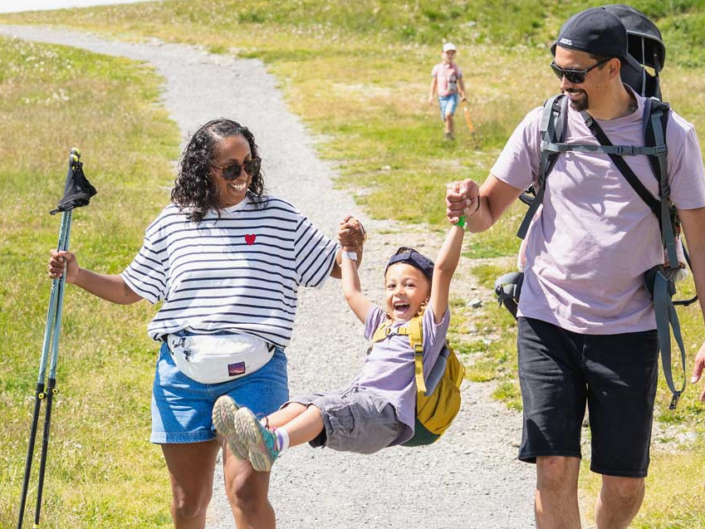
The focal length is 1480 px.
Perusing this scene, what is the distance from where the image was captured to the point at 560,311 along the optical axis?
244 inches

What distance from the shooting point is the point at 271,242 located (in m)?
6.61

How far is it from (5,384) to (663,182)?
27.6 ft

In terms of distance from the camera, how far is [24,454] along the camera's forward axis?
10.6 m

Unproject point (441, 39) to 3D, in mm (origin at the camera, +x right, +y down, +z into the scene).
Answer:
(2908, -7334, 48543)

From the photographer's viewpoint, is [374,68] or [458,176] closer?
[458,176]

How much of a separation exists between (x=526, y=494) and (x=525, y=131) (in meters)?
4.41

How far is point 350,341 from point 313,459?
352cm

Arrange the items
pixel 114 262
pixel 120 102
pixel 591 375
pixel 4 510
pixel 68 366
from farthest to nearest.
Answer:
pixel 120 102 → pixel 114 262 → pixel 68 366 → pixel 4 510 → pixel 591 375

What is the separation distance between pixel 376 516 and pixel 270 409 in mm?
3287

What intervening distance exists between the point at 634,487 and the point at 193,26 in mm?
45446

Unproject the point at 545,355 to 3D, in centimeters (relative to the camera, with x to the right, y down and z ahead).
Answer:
(82, 39, 625)

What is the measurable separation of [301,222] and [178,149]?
2016 cm

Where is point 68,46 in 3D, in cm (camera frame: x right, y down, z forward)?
(-833, -639, 4394)

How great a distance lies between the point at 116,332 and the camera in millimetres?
15295

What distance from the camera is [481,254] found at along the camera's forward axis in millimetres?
17805

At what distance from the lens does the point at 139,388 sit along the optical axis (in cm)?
1327

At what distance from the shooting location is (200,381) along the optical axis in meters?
6.46

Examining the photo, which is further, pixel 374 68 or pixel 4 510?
pixel 374 68

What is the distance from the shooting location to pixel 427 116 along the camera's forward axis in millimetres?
29728

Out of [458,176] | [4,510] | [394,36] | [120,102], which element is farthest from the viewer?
[394,36]

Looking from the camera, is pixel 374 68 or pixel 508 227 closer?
pixel 508 227

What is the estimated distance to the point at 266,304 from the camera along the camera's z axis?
6.53 m
